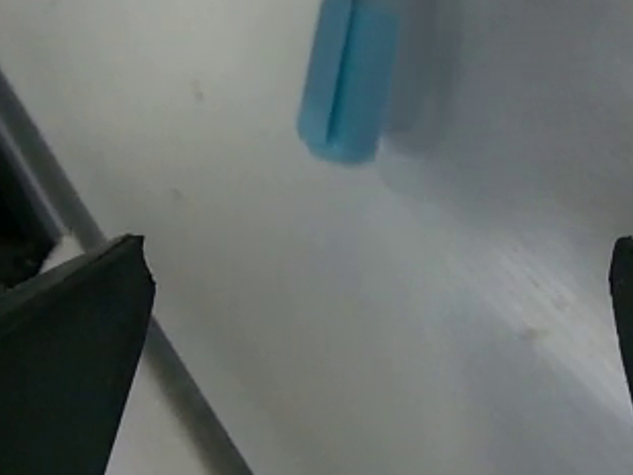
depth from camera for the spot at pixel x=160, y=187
about 320 mm

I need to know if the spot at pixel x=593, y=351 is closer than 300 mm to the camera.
yes

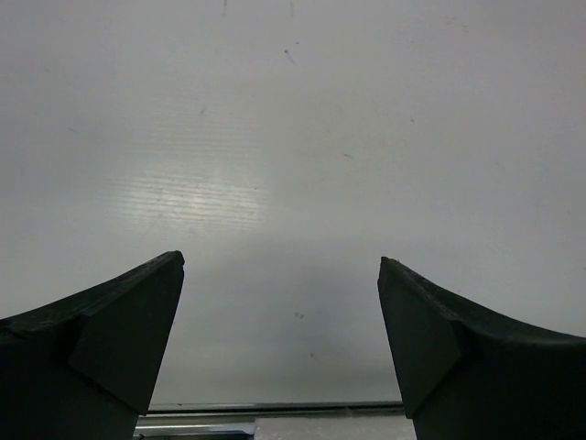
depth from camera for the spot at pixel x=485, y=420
about 69 mm

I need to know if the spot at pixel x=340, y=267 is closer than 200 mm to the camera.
no

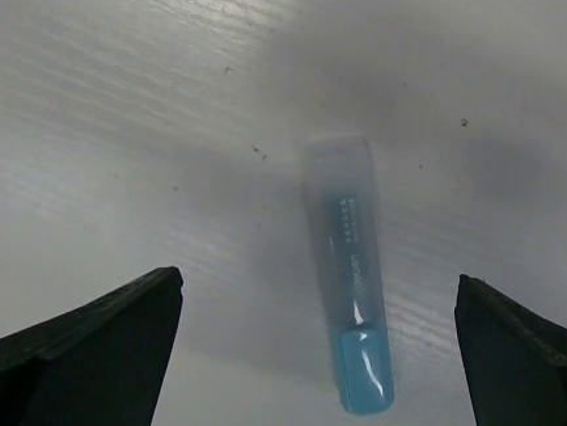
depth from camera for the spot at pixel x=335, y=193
about 191 mm

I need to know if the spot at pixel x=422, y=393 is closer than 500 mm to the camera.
yes

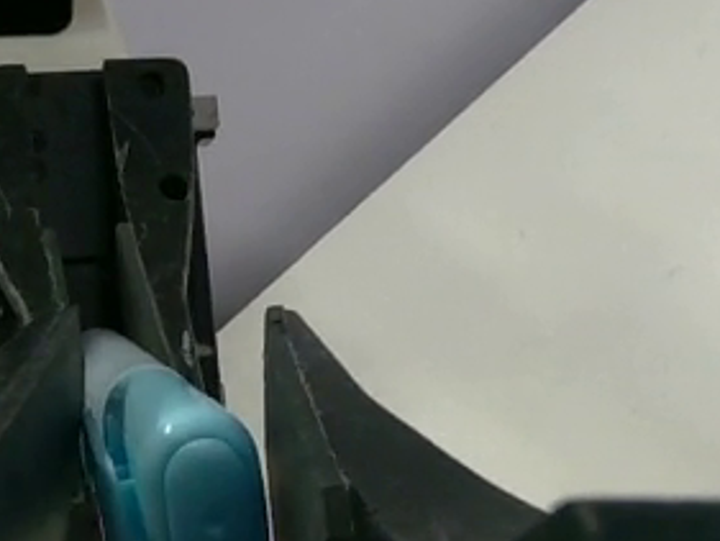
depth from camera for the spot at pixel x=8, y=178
about 227 mm

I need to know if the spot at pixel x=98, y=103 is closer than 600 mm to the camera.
yes

